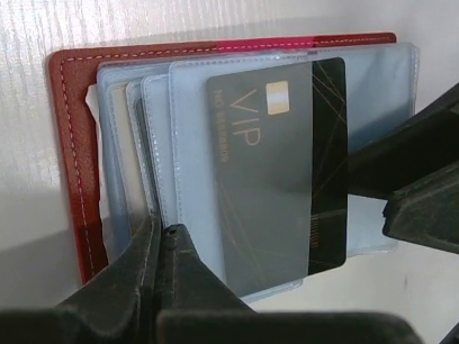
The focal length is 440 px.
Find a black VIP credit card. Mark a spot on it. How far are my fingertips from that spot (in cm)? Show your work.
Where the fingertips would meet: pixel (169, 234), depth ≈ 14.9 cm
Black VIP credit card: pixel (279, 127), depth ≈ 15.9 cm
Ahead = object depth − fingertip depth = 15.9 − 14.9 = 1.0 cm
Right of the fingertips ≈ 3.9 cm
Down from the fingertips ≈ -3.7 cm
Total distance = √(ahead² + right² + down²) = √(1.0² + 3.9² + (-3.7)²) = 5.5 cm
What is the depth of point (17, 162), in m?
0.13
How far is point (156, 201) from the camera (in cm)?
14.7
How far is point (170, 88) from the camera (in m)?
0.14
